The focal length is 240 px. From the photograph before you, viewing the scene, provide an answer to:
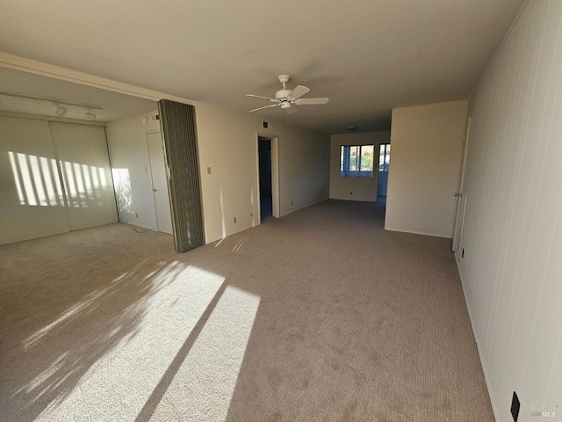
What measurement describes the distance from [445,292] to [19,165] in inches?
285

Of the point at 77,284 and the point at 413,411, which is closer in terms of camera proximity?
the point at 413,411

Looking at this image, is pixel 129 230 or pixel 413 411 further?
pixel 129 230

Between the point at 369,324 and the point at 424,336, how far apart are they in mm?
434

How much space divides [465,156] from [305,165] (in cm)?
420

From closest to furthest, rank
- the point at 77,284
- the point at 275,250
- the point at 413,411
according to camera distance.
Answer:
the point at 413,411
the point at 77,284
the point at 275,250

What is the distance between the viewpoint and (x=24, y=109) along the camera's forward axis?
4242 mm

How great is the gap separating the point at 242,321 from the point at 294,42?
2.53m

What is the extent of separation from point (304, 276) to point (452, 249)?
2596 millimetres

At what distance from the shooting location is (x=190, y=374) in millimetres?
1691

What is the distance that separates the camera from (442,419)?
1.36 meters

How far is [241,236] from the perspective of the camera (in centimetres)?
486

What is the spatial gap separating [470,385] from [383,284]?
132 cm

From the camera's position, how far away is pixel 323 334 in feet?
6.78

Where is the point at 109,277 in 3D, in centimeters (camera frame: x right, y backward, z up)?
(-223, -313, -86)

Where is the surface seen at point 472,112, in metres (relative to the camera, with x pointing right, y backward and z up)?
(2.72, -3.42, 1.39)

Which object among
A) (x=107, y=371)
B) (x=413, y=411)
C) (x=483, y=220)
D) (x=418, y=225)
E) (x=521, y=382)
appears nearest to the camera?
(x=521, y=382)

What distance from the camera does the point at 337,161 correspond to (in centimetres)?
881

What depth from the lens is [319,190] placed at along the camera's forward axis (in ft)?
27.4

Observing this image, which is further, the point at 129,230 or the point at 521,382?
the point at 129,230

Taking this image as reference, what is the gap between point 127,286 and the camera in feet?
9.54

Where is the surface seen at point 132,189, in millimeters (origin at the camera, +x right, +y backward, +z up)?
(-3430, -5566, 496)

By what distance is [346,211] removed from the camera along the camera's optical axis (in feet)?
22.7
